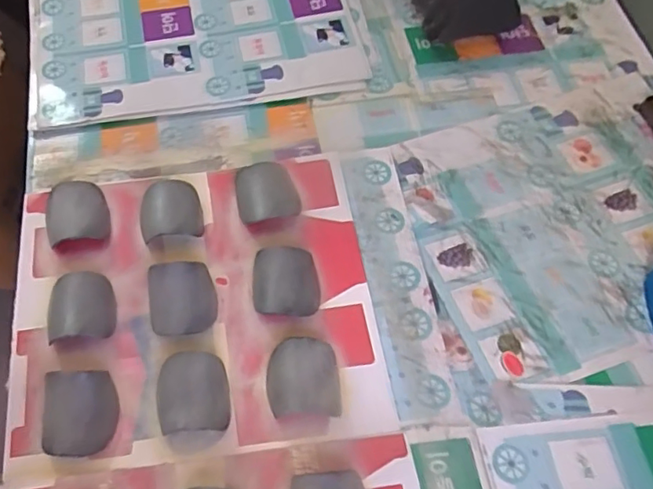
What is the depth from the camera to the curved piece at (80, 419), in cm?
65.6
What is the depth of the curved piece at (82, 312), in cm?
70.6
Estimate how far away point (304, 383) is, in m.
0.632
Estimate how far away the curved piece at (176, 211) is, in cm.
78.0
